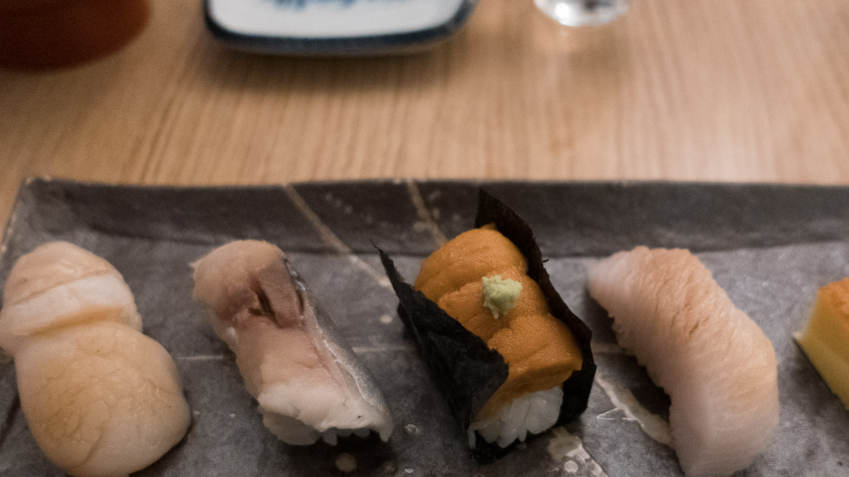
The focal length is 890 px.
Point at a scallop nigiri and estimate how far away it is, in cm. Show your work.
Pixel: (88, 366)
Opposite edges: (33, 249), (135, 470)
Apparent size = √((135 - 33)² + (470 - 249)²) = 243 px
Actual size ≈ 5.7 cm
Distance from the camera = focal length × actual size / apparent size = 890 × 5.7 / 243 = 20.9 cm
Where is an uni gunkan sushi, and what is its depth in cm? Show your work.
Pixel: (498, 332)
Opposite edges: (480, 193), (535, 432)
Apparent size = √((535 - 480)² + (432 - 193)²) = 245 px
Actual size ≈ 5.7 cm
Distance from the camera = focal length × actual size / apparent size = 890 × 5.7 / 245 = 20.7 cm
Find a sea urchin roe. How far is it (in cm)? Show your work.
Pixel: (500, 311)
Opposite edges: (450, 242), (557, 386)
Apparent size = √((557 - 450)² + (386 - 242)²) = 179 px
Actual size ≈ 4.2 cm
Distance from the camera = focal length × actual size / apparent size = 890 × 4.2 / 179 = 20.9 cm
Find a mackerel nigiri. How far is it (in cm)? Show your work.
Pixel: (695, 356)
Opposite edges: (633, 249), (752, 457)
Apparent size = √((752 - 633)² + (457 - 249)²) = 240 px
Actual size ≈ 5.8 cm
Distance from the camera = focal length × actual size / apparent size = 890 × 5.8 / 240 = 21.5 cm
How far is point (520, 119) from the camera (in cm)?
32.1
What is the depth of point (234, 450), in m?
0.214
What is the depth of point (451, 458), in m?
0.213
